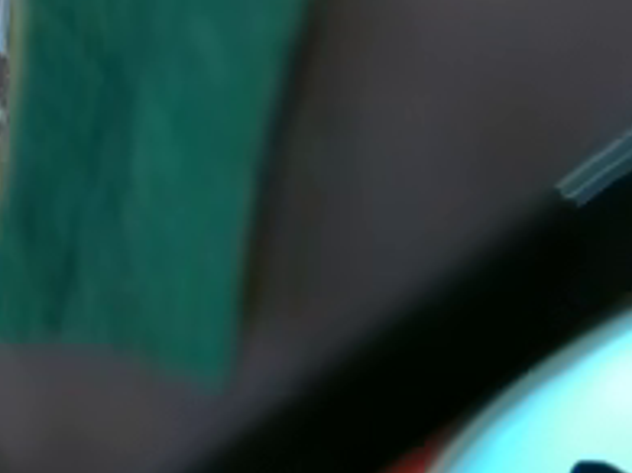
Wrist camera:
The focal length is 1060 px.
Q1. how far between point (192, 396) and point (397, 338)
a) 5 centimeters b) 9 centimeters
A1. a)

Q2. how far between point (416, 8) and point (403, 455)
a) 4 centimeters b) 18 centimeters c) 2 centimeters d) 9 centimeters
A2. d)

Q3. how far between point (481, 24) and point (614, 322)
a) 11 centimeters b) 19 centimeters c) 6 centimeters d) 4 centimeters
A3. c)

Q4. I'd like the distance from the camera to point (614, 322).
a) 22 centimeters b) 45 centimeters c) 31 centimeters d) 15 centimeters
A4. a)

